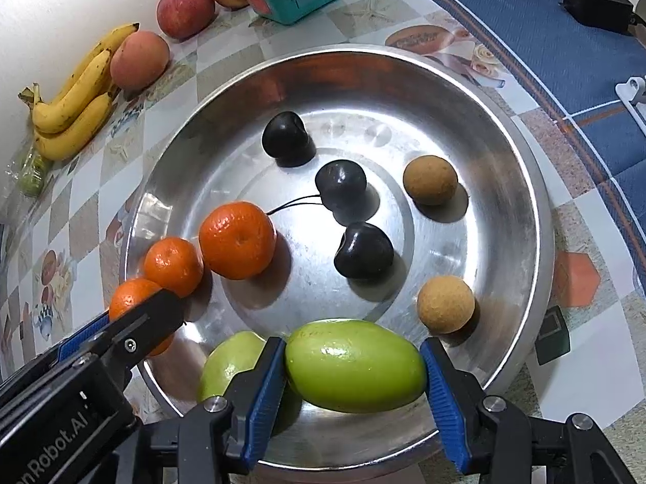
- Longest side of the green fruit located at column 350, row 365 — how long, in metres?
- That's around 0.049 m.
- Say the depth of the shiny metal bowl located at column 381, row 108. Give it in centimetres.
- That's 16.8 cm.
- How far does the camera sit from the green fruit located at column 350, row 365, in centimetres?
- Close to 10.1 cm.
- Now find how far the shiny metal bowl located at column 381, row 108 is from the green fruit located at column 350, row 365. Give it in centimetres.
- Approximately 14.4 cm.
